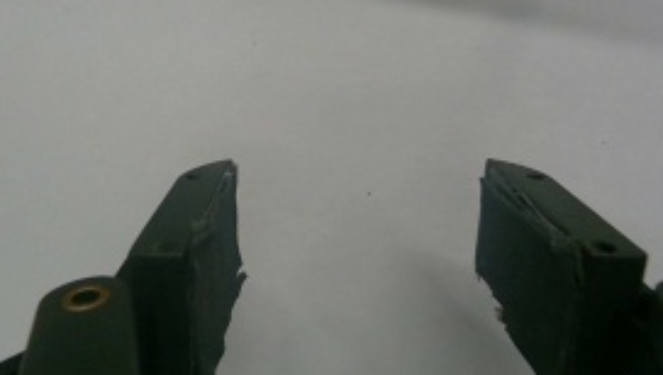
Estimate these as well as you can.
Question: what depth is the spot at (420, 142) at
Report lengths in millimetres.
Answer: about 147 millimetres

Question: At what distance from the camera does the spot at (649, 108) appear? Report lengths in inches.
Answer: about 5.8 inches

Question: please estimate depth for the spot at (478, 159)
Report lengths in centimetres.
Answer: about 14.3 centimetres

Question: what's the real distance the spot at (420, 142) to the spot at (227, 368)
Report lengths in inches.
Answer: about 3.0 inches

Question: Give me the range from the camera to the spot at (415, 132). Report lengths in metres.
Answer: about 0.149 metres

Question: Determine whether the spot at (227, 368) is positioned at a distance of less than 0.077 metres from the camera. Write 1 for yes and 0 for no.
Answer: 0

